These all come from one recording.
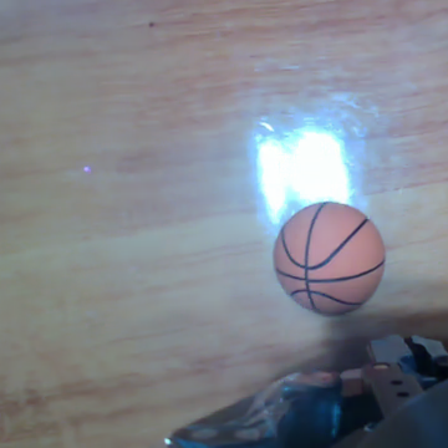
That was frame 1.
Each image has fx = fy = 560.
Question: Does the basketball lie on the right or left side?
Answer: Right.

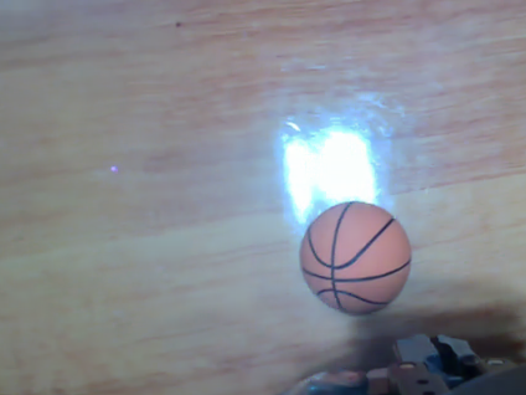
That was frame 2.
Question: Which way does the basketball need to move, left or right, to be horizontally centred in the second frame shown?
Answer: Left.

